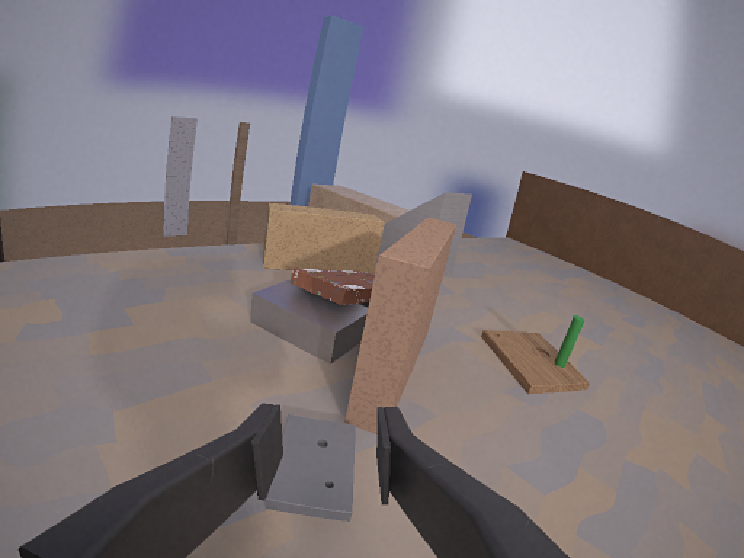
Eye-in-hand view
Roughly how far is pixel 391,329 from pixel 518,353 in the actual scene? 21.1 cm
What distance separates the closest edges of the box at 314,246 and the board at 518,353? 18.2 cm
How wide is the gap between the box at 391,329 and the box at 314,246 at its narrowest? 15.0 cm
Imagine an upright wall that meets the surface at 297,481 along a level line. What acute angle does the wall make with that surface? 90 degrees
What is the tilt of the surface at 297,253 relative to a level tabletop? 90 degrees
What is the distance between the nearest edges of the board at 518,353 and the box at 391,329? 7.0 cm
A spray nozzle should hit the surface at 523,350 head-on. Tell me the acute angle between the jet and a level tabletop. 89 degrees
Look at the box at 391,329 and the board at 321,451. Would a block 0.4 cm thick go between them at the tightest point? yes
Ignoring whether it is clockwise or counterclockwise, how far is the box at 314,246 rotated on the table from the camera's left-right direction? 18 degrees
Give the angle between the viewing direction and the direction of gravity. 70 degrees
